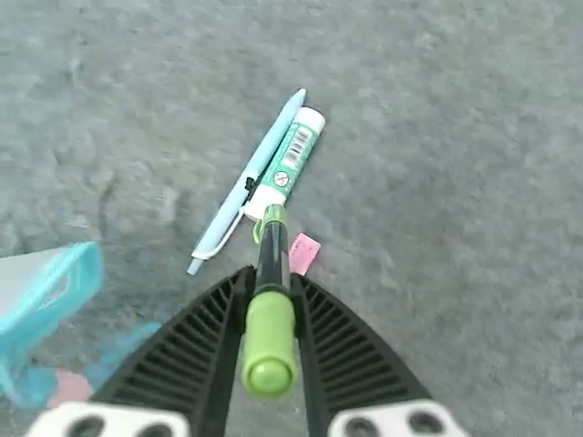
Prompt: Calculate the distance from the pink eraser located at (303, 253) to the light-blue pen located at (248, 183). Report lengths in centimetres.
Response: 5.7 centimetres

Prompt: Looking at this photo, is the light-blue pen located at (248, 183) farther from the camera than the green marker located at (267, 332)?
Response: yes

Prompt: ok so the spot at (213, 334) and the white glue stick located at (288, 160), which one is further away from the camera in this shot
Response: the white glue stick located at (288, 160)

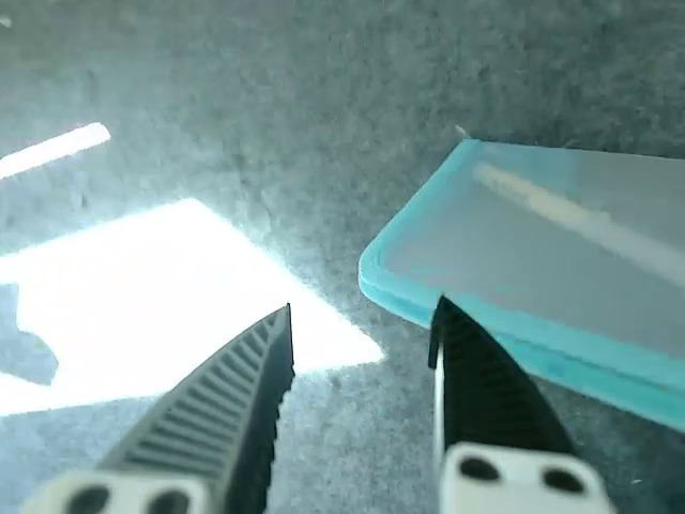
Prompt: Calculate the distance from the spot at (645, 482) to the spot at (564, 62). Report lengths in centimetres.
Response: 22.6 centimetres

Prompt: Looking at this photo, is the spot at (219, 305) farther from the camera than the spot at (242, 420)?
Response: yes

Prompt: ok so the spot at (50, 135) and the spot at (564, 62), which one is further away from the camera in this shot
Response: the spot at (50, 135)

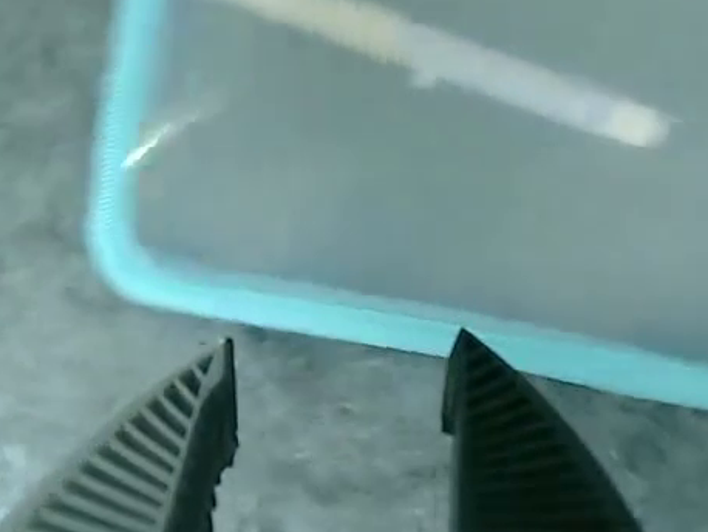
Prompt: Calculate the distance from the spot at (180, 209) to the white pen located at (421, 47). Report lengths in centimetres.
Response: 8.5 centimetres

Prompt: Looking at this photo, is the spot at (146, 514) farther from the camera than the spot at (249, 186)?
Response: no

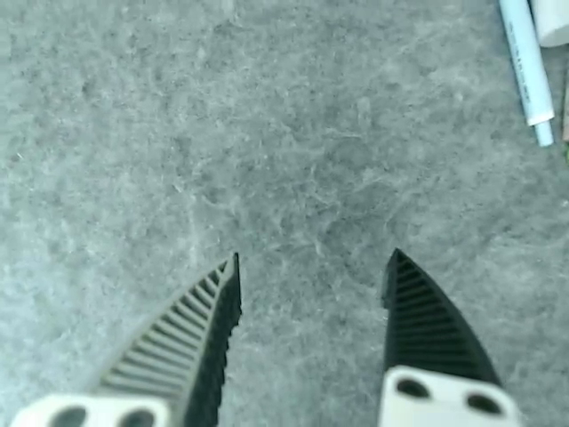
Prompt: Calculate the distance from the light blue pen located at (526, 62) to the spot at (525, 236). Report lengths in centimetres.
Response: 7.7 centimetres

